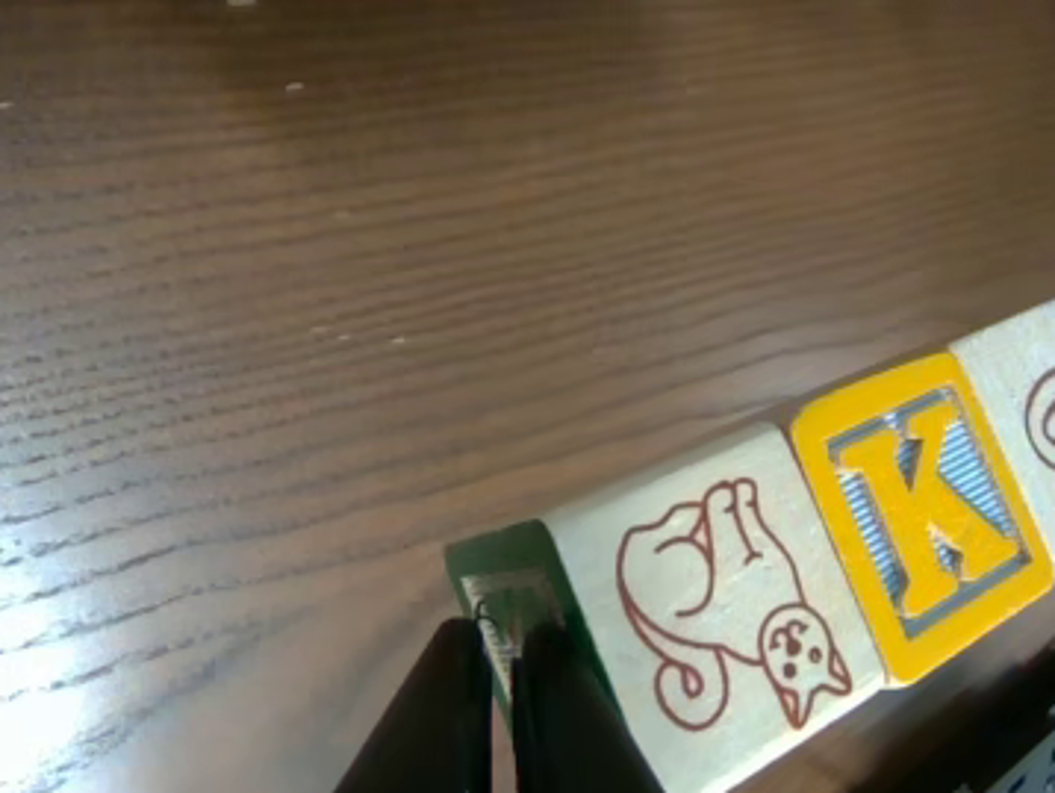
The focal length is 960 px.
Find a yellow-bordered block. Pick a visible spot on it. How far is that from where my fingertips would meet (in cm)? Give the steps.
Where the fingertips would meet: at (493, 671), depth ≈ 9.5 cm
Yellow-bordered block: at (926, 517), depth ≈ 10.5 cm
Ahead = object depth - fingertip depth = 10.5 - 9.5 = 1.0 cm
Right of the fingertips ≈ 4.8 cm
Down from the fingertips ≈ -1.3 cm
Total distance = sqrt(ahead^2 + right^2 + down^2) = sqrt(1.0^2 + 4.8^2 + (-1.3)^2) = 5.1 cm
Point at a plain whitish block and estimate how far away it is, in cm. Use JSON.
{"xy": [1050, 384], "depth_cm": 11.5}
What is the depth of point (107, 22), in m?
0.16
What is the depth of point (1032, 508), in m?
0.11
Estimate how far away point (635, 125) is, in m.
0.23
